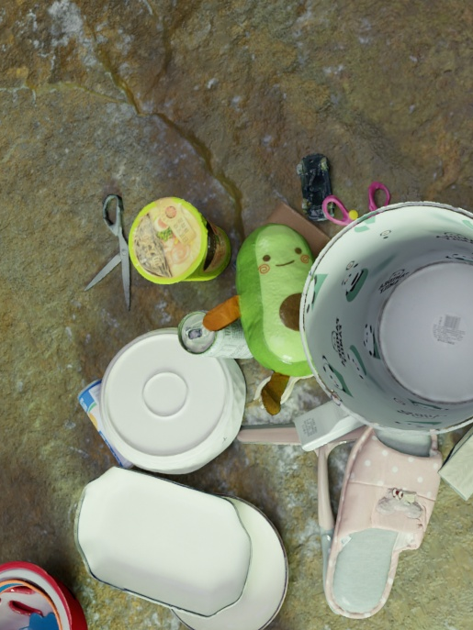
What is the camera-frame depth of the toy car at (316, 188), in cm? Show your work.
Edges: (311, 154), (321, 222)
Physical size across the line of sight ~ 9.1 cm
Size in pixels = sqrt((321 - 311)**2 + (222 - 154)**2) = 69 px
Focal length ~ 840 px
Depth = focal length * physical size / size in pixels = 840 * 9.1 / 69 = 110.8 cm
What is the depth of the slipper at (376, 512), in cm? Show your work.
Edges: (381, 431), (340, 615)
Physical size across the line of sight ~ 22.9 cm
Size in pixels = sqrt((381 - 340)**2 + (615 - 431)**2) = 189 px
Depth = focal length * physical size / size in pixels = 840 * 22.9 / 189 = 101.8 cm
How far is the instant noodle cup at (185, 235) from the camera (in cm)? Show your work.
Edges: (126, 240), (229, 240)
Physical size across the line of sight ~ 13.8 cm
Size in pixels = 229 - 126 = 103 px
Depth = focal length * physical size / size in pixels = 840 * 13.8 / 103 = 112.5 cm
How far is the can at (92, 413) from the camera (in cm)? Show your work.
Edges: (91, 382), (123, 467)
Physical size across the line of sight ~ 13.0 cm
Size in pixels = sqrt((123 - 91)**2 + (467 - 382)**2) = 91 px
Depth = focal length * physical size / size in pixels = 840 * 13.0 / 91 = 120.0 cm
